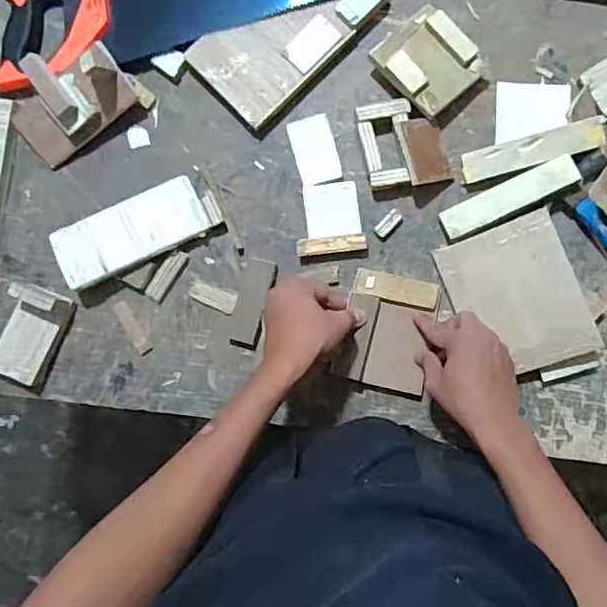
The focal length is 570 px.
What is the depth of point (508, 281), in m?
0.617
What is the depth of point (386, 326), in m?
0.620
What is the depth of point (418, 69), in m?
0.621
